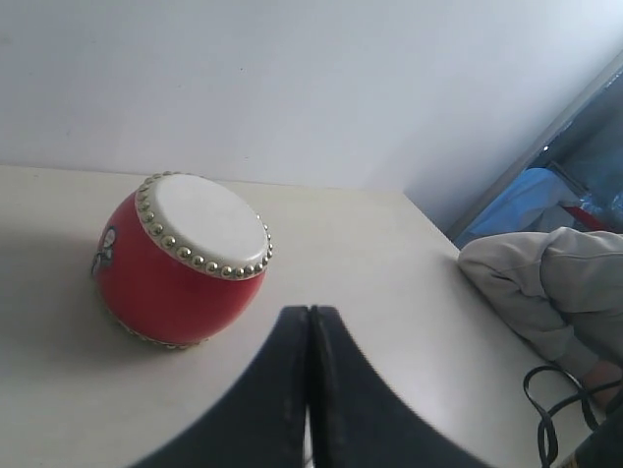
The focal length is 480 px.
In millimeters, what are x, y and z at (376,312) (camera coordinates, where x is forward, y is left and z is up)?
(672, -90, -107)

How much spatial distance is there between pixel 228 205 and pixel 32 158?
213mm

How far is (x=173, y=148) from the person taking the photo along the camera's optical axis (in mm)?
589

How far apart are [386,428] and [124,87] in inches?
19.24

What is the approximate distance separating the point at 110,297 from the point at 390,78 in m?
0.55

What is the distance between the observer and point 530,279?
2.856ft

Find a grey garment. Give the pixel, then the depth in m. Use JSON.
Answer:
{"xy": [546, 283], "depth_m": 0.868}

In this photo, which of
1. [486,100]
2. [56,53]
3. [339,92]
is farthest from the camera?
[486,100]

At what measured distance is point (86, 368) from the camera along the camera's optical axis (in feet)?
1.19

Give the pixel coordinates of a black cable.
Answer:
(546, 417)

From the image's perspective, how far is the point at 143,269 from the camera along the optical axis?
36.6 cm

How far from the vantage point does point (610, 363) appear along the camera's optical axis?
846 mm

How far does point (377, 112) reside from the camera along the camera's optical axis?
81.6 cm

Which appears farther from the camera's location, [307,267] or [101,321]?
[307,267]

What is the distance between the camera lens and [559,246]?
868 mm

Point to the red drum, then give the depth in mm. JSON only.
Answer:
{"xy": [184, 259], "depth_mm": 363}

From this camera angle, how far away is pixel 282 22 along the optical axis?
1.770ft

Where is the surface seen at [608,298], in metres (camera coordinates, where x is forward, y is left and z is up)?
(0.805, -0.485, -0.104)

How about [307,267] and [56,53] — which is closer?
[56,53]

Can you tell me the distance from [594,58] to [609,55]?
3.83 inches
